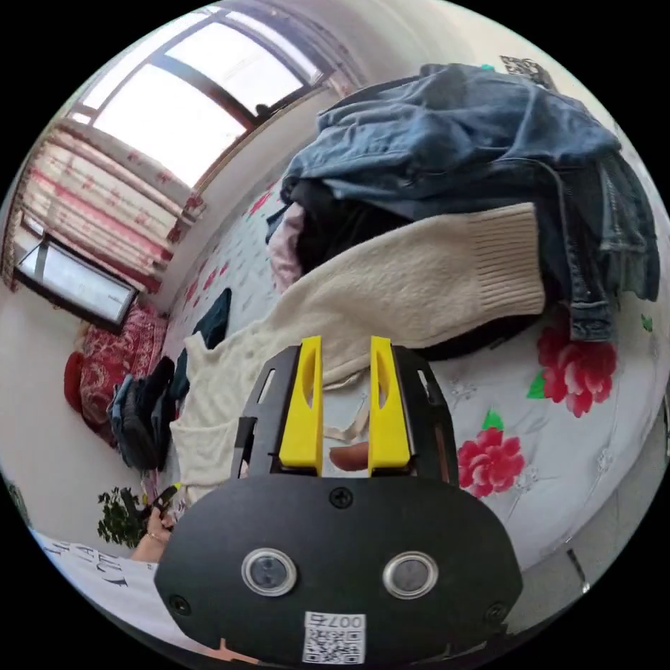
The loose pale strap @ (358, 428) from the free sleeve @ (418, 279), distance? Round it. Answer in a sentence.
The actual distance between the loose pale strap @ (358, 428) and the free sleeve @ (418, 279) is close to 7 in.
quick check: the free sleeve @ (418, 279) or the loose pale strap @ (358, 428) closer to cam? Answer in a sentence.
Weighing the free sleeve @ (418, 279) against the loose pale strap @ (358, 428) for camera distance, the nearer is the free sleeve.
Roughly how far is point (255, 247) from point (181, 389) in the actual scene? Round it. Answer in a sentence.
The distance from point (255, 247) to point (181, 389) is 23 in.
